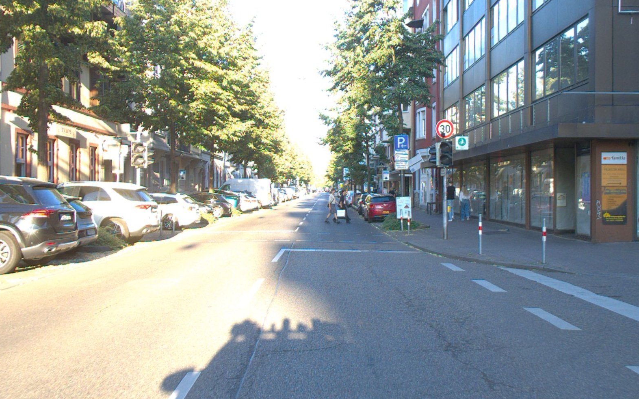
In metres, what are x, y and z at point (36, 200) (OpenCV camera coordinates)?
(-5.35, 0.02, 12.50)

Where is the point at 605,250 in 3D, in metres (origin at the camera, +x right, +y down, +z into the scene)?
(7.14, 1.21, 16.25)

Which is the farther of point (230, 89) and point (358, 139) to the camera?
point (358, 139)

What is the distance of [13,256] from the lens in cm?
1224

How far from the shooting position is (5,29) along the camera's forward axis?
18.1 metres

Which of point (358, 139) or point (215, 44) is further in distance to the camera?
point (358, 139)

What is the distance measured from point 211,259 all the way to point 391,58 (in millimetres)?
18359

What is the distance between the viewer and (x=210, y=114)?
1340 inches

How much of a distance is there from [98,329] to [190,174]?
2115 inches

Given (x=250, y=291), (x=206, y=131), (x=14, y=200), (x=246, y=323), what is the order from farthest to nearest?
(x=206, y=131)
(x=14, y=200)
(x=250, y=291)
(x=246, y=323)

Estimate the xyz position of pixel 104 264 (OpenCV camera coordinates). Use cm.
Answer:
(-455, 132, 1400)

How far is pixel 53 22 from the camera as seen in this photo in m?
17.3

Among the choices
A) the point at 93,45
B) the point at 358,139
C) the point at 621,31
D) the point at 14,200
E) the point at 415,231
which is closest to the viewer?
the point at 14,200

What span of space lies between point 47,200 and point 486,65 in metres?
22.3

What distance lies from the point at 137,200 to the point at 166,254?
343 cm

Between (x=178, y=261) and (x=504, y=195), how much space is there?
56.0 feet

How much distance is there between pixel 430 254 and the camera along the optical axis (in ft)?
53.8

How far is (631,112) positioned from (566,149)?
145 inches

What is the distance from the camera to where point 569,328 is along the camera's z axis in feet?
23.7

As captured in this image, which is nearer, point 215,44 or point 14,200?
point 14,200

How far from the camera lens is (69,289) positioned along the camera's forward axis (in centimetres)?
1045

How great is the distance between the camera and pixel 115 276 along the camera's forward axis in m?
11.9

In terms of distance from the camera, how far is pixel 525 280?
11.5m
